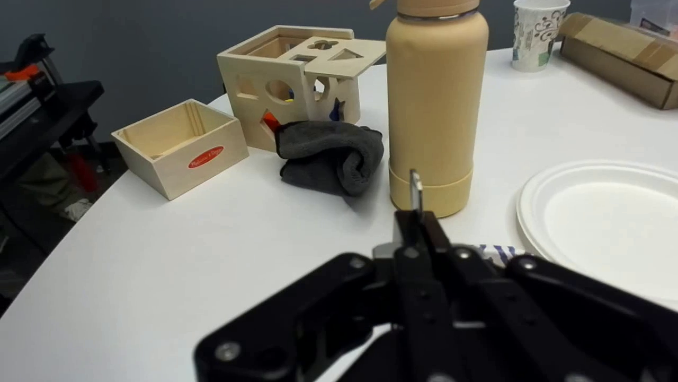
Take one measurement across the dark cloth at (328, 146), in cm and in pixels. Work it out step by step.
True span ≈ 8.9 cm
Edges: (319, 190), (333, 122)
Span in pixels = √((333 - 319)² + (190 - 122)²) = 69 px
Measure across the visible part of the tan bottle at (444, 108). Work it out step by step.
True span ≈ 8.4 cm
Edges: (389, 108), (478, 108)
Span in pixels = 478 - 389 = 89 px
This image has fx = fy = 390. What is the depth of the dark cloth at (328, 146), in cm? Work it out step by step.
Depth = focal length · true span / span in pixels = 390 · 8.9 / 69 = 50.3 cm
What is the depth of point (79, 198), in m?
1.77
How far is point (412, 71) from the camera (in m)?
0.34
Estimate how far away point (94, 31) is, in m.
1.50
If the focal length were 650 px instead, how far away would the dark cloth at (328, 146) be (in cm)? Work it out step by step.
Depth = focal length · true span / span in pixels = 650 · 8.9 / 69 = 83.8 cm
